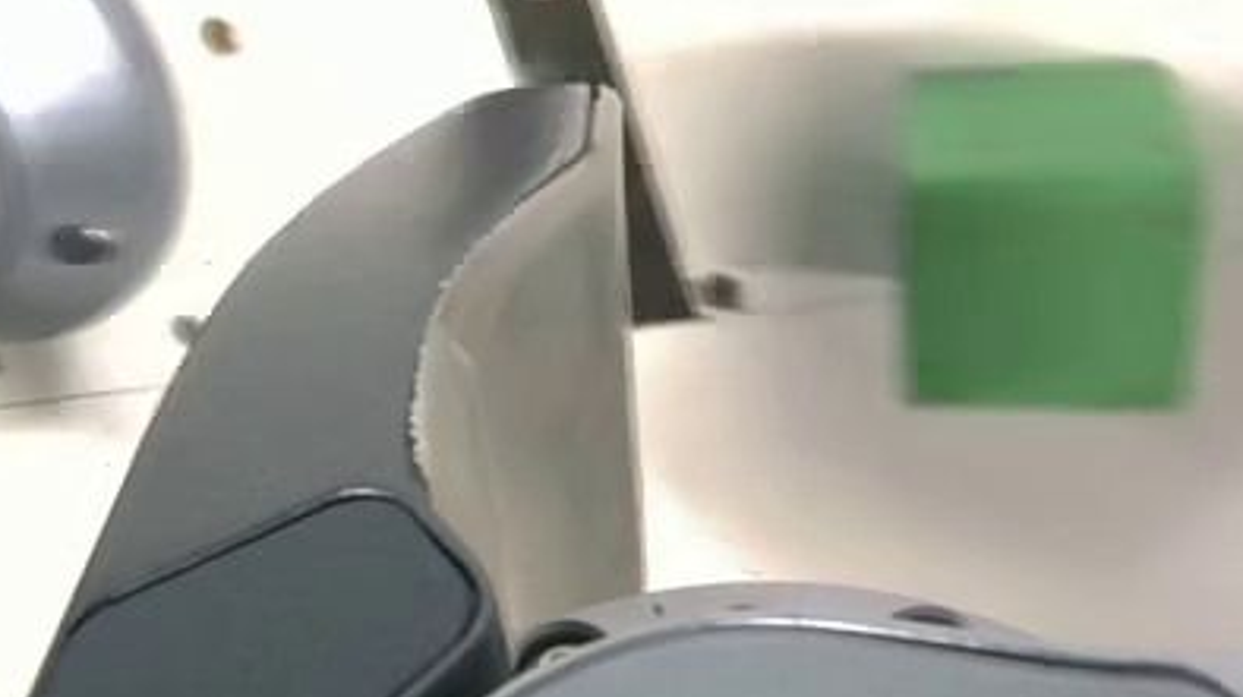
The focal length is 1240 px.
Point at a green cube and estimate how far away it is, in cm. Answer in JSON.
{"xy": [1052, 200], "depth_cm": 16.5}
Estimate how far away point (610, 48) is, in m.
0.212
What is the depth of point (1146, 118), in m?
0.173
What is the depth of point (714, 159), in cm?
21.7
